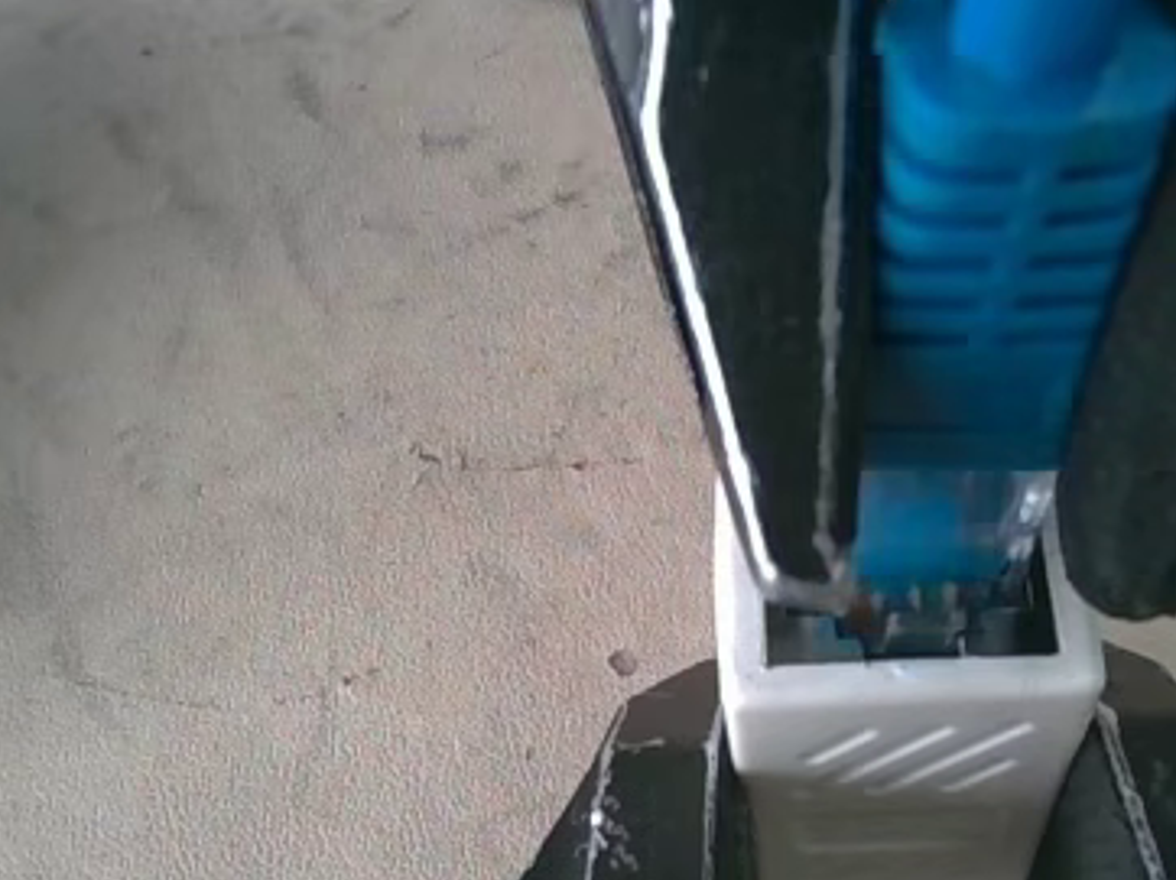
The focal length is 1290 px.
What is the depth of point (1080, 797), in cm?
8.2
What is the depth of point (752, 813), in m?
0.090
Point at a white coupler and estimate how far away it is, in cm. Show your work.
Pixel: (904, 764)
Edges: (721, 703), (1101, 694)
Apparent size = √((1101 − 721)² + (703 − 694)²) = 380 px
Real size ≈ 2.3 cm
Depth = focal length × real size ÷ apparent size = 1290 × 2.3 ÷ 380 = 7.8 cm
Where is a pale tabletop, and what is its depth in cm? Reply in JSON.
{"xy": [147, 495], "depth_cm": 11.7}
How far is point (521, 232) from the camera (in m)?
0.130
